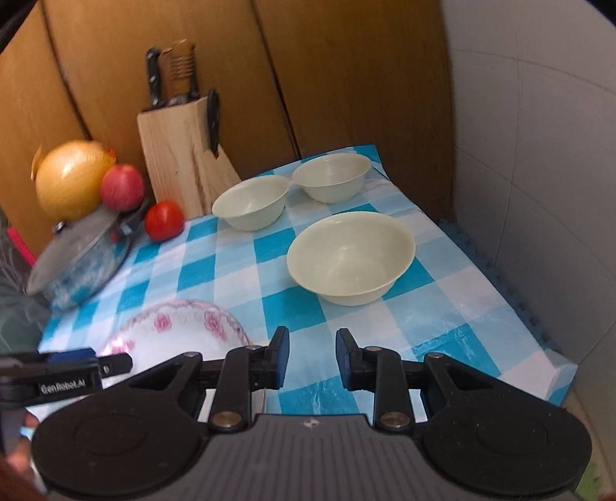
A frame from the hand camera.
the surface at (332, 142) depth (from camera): 53.6 cm.
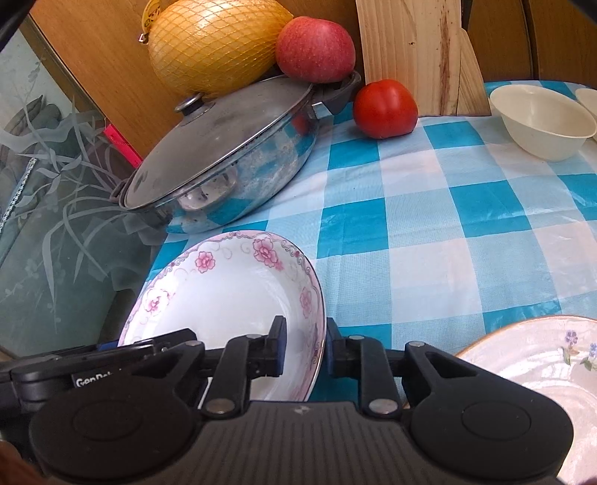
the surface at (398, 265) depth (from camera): 18.0 cm.
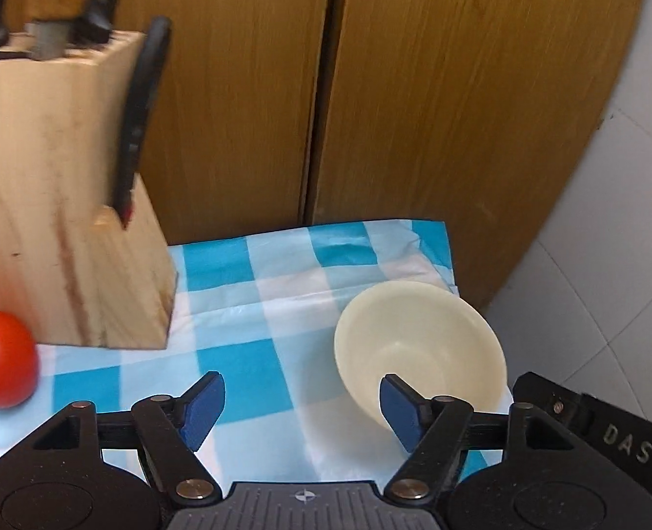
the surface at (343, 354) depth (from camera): 20.7 cm.
